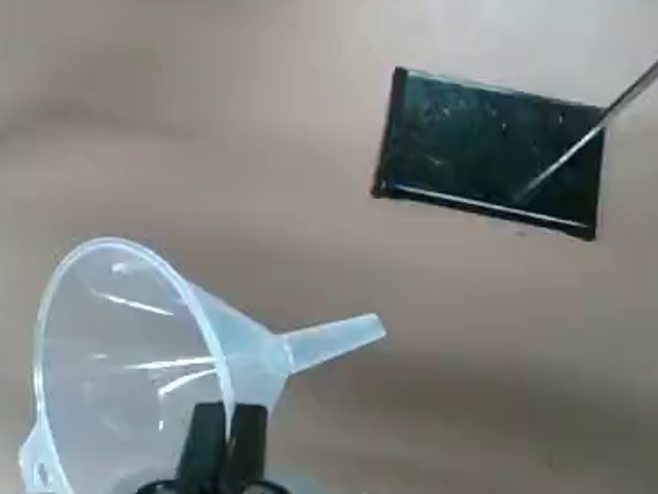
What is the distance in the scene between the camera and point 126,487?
0.225 m

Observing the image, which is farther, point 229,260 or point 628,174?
point 628,174

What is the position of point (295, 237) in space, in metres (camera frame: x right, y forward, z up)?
(-0.032, 0.646, 0.009)

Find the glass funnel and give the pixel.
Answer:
(165,348)

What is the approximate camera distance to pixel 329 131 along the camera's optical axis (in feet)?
2.198

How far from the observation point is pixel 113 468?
0.746 ft

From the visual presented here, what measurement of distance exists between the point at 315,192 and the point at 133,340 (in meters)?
0.432

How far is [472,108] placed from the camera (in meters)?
0.674

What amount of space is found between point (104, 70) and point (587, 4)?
494 mm

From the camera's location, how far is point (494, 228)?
0.660m

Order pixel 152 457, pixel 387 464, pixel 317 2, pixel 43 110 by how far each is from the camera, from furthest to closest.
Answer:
1. pixel 317 2
2. pixel 43 110
3. pixel 387 464
4. pixel 152 457

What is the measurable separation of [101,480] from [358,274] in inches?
17.05

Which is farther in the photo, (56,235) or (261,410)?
(56,235)

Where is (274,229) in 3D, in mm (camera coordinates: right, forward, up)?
(-52, 646, 16)

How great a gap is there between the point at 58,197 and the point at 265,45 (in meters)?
0.252

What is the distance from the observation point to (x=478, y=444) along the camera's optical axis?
618 millimetres

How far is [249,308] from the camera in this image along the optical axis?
62.9 cm

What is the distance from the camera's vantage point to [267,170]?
2.156 ft
